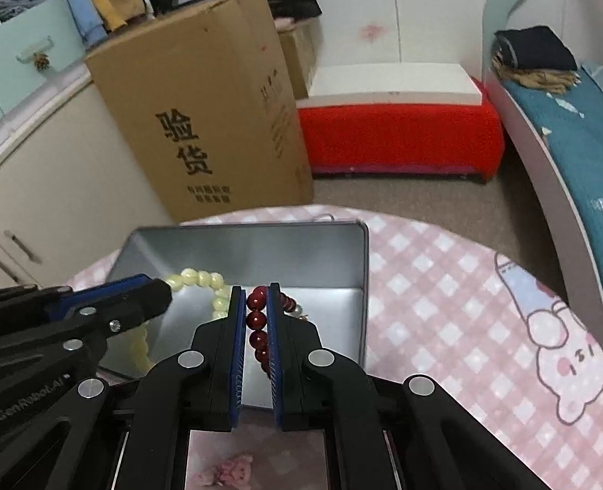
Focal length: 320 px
Question: Camera-to-point 465,174 range? Tell me briefly.
Answer: Its depth is about 122.2 centimetres.

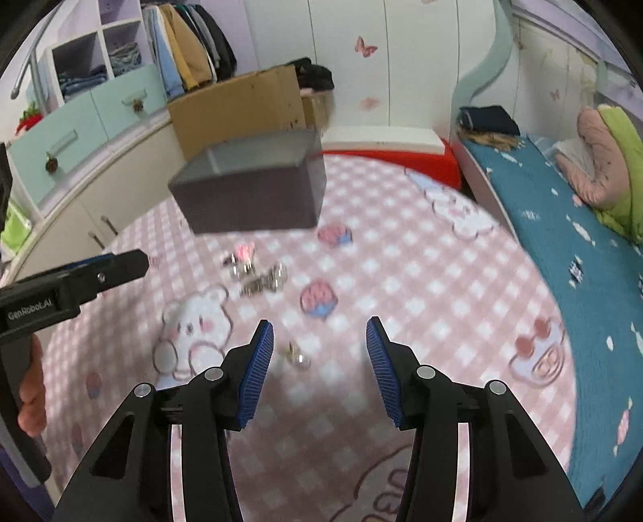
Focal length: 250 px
Question: Camera-to-point 388,186 range? Tell me briefly.
Answer: Its depth is about 26.0 centimetres.

